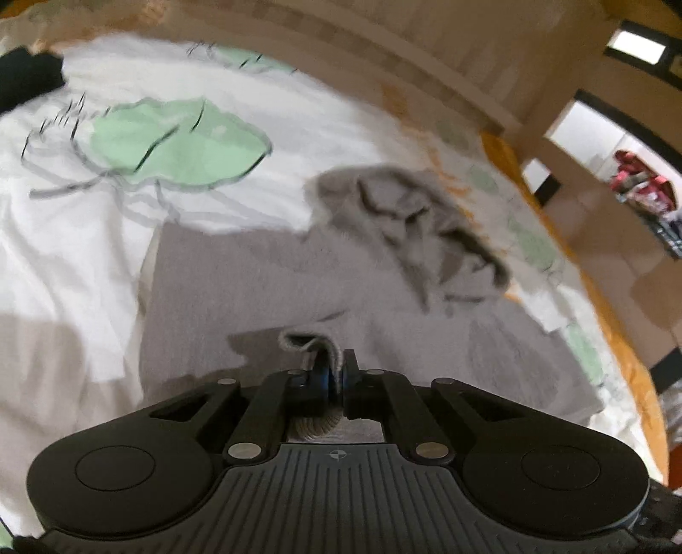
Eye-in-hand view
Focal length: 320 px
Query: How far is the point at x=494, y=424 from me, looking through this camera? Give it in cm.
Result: 6.6 cm
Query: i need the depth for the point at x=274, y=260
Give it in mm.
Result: 207 mm
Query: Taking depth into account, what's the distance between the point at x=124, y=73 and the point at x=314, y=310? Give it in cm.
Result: 48.3 cm
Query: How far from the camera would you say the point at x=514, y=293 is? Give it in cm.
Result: 38.6 cm
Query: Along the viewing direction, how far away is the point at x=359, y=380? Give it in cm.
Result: 10.3 cm
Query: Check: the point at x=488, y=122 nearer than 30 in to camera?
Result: No
